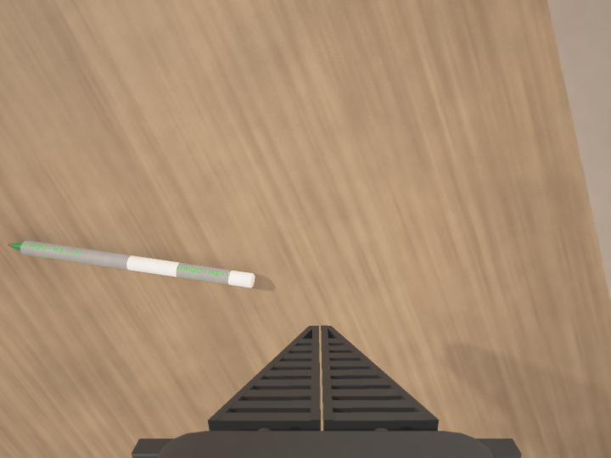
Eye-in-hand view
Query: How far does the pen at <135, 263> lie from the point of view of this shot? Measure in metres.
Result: 0.203 m
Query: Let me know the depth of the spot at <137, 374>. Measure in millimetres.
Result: 237 mm
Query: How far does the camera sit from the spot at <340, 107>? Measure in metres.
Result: 0.180 m
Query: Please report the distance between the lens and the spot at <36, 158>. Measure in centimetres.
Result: 19.6 cm
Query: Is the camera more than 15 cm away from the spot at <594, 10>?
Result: Yes
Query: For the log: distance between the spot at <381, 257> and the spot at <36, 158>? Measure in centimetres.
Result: 20.4 cm
